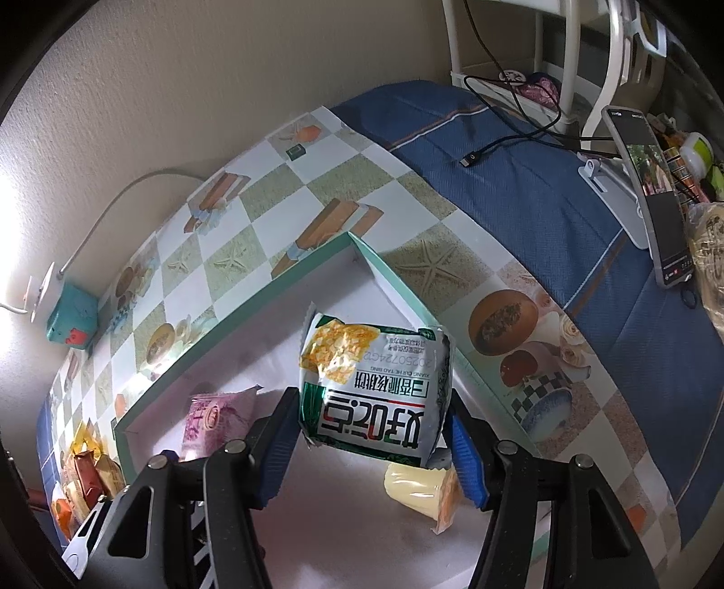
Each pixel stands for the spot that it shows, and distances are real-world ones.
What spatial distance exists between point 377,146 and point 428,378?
252 millimetres

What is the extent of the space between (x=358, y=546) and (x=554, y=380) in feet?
0.533

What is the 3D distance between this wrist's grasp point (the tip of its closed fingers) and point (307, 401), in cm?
3.2

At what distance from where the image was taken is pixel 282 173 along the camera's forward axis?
0.886ft

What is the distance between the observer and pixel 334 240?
0.183m

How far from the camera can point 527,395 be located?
0.148m

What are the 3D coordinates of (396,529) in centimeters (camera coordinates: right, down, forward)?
(1.8, 12.7, 13.3)

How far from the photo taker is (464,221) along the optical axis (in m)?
0.201

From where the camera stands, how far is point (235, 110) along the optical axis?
0.259 metres

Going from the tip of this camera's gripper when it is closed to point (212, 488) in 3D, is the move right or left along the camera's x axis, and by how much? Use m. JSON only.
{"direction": "left", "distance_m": 0.040}

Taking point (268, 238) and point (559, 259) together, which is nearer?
point (559, 259)

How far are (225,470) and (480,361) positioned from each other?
0.495 feet

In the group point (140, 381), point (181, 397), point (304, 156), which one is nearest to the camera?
point (181, 397)

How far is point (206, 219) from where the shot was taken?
277 mm

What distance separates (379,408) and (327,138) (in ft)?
0.999

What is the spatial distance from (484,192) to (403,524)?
257 millimetres

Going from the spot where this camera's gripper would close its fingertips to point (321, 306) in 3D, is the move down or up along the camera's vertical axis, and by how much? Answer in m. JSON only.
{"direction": "up", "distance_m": 0.045}

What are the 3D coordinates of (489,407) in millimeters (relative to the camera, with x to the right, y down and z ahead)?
(68, 49, 138)

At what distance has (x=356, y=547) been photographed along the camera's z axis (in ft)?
0.432

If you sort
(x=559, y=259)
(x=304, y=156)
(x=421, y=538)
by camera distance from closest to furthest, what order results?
(x=421, y=538), (x=559, y=259), (x=304, y=156)

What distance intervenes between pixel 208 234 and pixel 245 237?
2.53 inches

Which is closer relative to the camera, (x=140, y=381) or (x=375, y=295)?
(x=375, y=295)

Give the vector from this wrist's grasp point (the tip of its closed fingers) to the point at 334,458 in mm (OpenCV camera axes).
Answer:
(-21, 50, 29)

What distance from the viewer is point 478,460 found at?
0.069 meters

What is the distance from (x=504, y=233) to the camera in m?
0.190

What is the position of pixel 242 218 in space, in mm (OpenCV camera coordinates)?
(-131, -106, 260)

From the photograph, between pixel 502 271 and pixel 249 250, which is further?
pixel 249 250
